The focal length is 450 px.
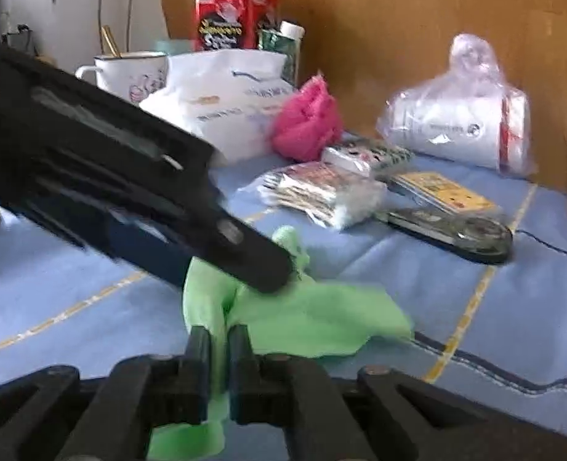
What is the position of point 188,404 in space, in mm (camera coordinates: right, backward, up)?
(-18, -84, -34)

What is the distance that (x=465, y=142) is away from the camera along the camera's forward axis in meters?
0.442

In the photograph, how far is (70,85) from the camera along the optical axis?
0.340 ft

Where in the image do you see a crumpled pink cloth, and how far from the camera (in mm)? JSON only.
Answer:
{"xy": [305, 122], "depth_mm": 382}

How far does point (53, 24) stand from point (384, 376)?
2.726ft

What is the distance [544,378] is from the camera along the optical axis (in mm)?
176

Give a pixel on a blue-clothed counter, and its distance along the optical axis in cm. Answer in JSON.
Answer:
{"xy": [536, 325], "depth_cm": 21.3}

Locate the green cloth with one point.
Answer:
[308,306]

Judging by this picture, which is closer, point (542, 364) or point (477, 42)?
point (542, 364)

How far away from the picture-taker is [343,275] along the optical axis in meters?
0.248

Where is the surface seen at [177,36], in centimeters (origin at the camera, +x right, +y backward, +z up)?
(-17.1, -71.0, 33.0)

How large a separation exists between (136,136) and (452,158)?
413 millimetres

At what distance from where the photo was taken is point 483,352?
0.639 feet

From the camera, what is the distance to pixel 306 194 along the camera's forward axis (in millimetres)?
301

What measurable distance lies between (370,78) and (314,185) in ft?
1.137

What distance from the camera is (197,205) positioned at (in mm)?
120

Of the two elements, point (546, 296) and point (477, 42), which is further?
point (477, 42)

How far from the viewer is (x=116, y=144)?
0.107 meters

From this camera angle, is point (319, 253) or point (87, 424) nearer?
point (87, 424)

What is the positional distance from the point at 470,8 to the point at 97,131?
0.521 m
